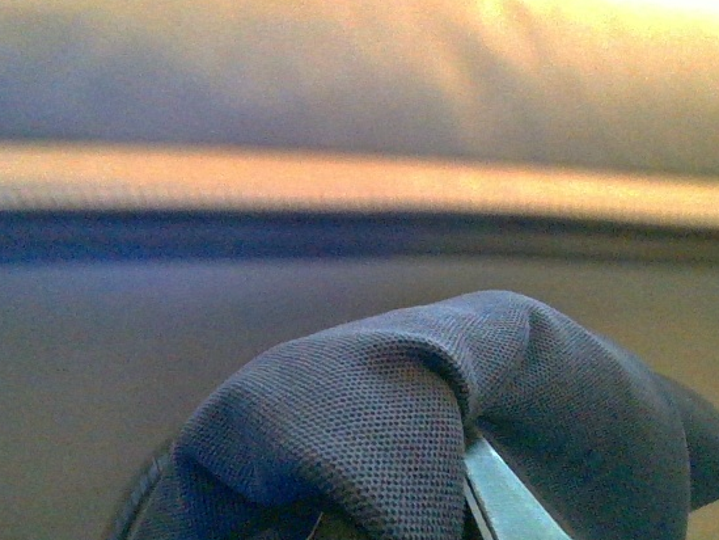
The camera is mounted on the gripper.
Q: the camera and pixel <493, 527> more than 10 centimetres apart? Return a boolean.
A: False
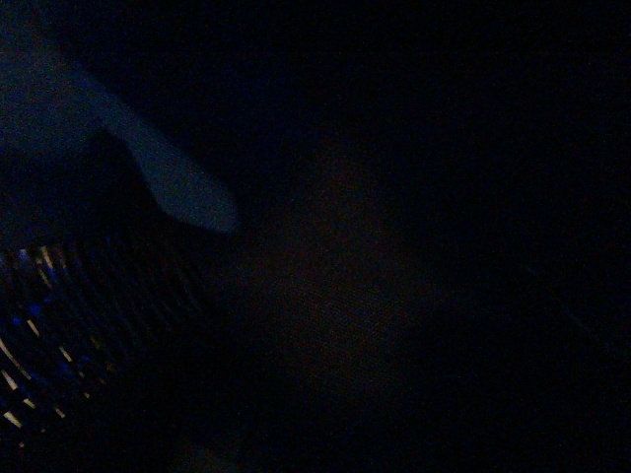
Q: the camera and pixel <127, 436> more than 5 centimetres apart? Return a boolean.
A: True
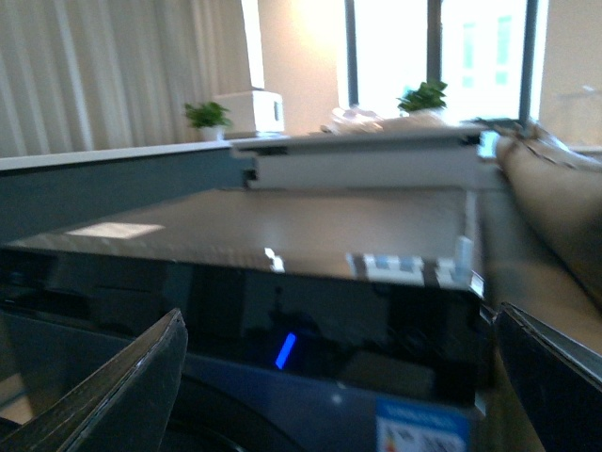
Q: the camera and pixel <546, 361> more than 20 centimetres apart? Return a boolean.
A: False
